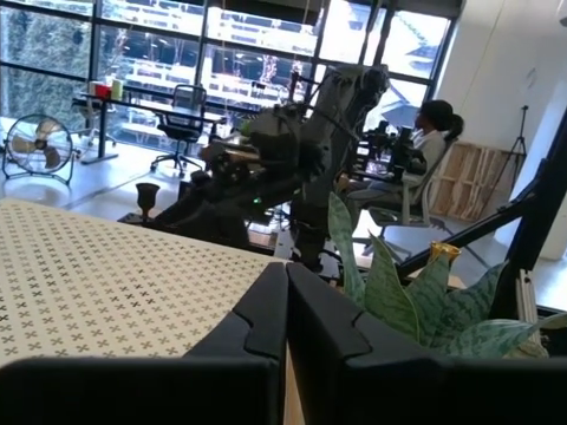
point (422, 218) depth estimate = 2.040m
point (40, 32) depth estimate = 4.246m
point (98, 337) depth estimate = 0.212m
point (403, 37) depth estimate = 4.341m
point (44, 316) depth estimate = 0.216m
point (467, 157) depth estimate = 4.527m
